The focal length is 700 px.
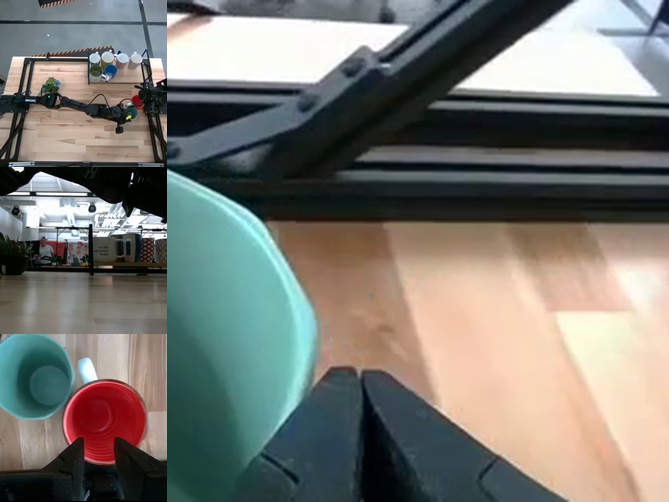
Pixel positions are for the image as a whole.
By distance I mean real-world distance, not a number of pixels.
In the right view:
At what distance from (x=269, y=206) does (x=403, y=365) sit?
0.076m

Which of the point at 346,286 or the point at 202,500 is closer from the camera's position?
the point at 202,500

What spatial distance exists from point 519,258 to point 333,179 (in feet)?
0.227

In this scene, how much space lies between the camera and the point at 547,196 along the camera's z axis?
266mm

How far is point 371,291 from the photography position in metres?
0.218

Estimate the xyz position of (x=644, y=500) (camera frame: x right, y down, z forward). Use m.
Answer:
(0.056, 0.063, 0.183)

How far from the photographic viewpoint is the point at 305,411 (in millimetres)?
86

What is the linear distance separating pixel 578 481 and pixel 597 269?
8.5 centimetres

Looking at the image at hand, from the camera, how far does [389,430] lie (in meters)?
0.083

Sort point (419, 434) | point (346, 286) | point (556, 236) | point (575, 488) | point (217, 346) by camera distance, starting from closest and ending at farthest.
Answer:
point (419, 434) → point (217, 346) → point (575, 488) → point (346, 286) → point (556, 236)

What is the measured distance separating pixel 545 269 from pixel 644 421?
6.1 centimetres

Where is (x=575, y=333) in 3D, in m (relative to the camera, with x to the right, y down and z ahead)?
(0.047, 0.026, 0.223)

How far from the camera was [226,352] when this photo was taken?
0.451 feet

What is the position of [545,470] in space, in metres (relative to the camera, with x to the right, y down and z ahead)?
(0.032, 0.056, 0.183)

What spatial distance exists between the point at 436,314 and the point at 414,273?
0.018m

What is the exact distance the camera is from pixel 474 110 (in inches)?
10.78

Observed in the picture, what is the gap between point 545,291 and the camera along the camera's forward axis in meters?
0.234

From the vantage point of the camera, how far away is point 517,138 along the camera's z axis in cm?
28.4

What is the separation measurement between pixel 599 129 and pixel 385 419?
0.754 feet

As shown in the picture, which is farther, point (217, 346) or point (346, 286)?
point (346, 286)

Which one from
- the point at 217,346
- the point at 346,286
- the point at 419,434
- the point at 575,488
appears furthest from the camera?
the point at 346,286

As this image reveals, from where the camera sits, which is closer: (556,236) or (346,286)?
(346,286)

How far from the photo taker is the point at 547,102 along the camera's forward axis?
0.286 metres
